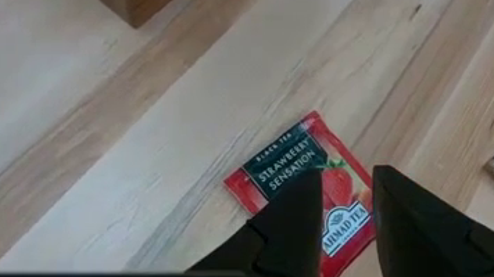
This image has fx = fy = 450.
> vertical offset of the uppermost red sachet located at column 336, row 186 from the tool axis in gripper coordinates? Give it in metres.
0.066 m down
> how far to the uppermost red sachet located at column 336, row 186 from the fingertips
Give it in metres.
roughly 0.137 m
